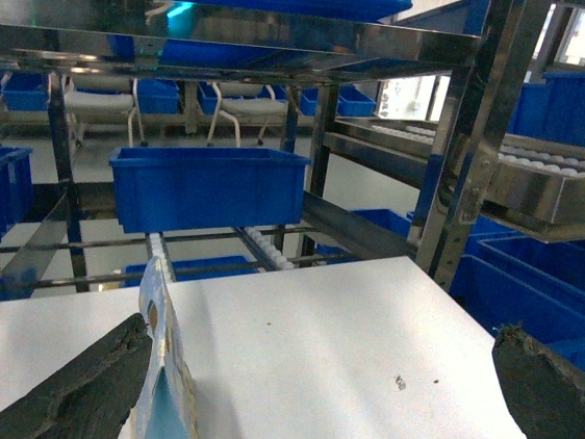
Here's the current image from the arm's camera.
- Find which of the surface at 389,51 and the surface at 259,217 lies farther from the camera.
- My answer is the surface at 259,217.
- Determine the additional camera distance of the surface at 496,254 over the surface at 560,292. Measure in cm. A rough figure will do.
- 21 cm.
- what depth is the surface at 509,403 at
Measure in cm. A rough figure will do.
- It's 9 cm away.
